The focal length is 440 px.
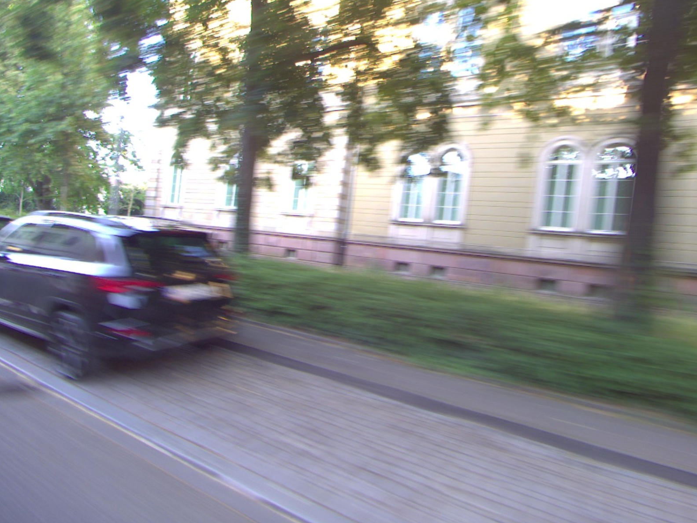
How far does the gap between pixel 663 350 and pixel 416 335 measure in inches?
108

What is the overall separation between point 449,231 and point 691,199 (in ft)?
28.2

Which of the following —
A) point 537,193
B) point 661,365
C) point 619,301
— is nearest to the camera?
point 661,365

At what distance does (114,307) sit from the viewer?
4.23 m

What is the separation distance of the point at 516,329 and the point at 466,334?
2.02ft

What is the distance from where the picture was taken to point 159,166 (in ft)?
96.3

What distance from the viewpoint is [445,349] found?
5.44m

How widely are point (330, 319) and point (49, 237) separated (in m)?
3.61

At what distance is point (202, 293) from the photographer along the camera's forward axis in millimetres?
4858

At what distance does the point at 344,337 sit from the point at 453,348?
160cm

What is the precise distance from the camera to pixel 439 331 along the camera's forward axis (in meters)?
5.60

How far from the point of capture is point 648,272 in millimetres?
4950

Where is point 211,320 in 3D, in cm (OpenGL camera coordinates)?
(-150, -63, -488)

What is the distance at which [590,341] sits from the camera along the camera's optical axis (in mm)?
4490

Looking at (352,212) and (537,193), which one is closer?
(537,193)

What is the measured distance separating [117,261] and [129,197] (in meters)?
46.2

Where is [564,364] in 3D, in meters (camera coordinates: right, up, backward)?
(2.38, -1.08, -4.61)

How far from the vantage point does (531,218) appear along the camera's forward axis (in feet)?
55.1

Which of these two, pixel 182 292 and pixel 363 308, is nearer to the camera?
pixel 182 292

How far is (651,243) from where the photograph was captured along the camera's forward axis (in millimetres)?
4975

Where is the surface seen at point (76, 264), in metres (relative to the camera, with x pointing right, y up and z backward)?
(-2.72, -0.03, -4.56)

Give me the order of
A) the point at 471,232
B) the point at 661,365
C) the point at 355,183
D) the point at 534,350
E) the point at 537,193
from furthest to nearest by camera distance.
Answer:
the point at 355,183
the point at 471,232
the point at 537,193
the point at 534,350
the point at 661,365

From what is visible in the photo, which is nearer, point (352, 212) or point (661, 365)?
point (661, 365)
